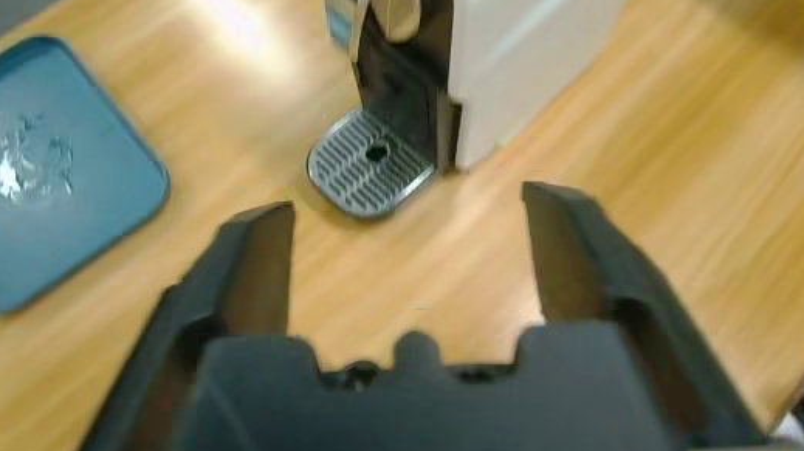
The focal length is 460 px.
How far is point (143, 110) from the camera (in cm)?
40.1
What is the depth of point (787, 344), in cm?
31.8
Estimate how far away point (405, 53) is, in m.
0.258
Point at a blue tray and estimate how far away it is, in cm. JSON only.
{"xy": [28, 171], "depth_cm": 37.9}
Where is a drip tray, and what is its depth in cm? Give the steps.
Pixel: (361, 165)
Edge pixels: (324, 136), (403, 199)
Size in the image = √((403 - 324)² + (199 - 136)²) = 101 px
Physical size ≈ 8.1 cm
Depth = focal length × physical size / size in the image = 460 × 8.1 / 101 = 36.9 cm
